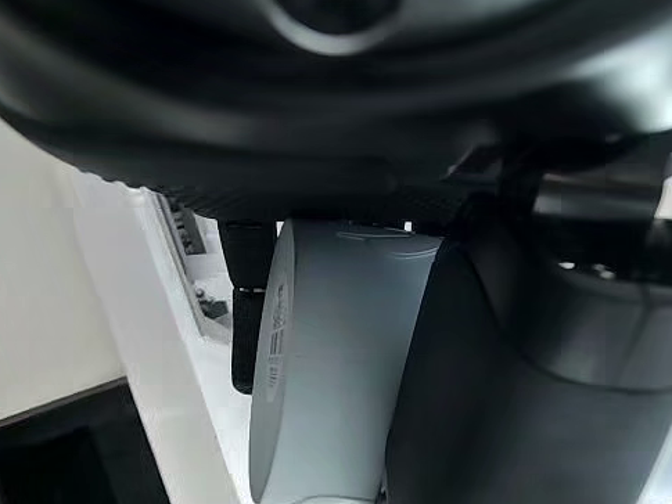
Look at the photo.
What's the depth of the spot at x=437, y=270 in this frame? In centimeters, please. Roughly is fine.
Around 7 centimeters.

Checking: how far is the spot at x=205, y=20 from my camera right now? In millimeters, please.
Looks like 52 millimeters.

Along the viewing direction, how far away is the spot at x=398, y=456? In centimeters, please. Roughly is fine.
Approximately 8 centimeters.

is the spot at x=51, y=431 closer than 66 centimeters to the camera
Yes

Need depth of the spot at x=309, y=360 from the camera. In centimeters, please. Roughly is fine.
Close to 8 centimeters.

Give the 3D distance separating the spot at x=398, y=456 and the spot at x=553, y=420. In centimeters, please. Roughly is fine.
Around 3 centimeters.

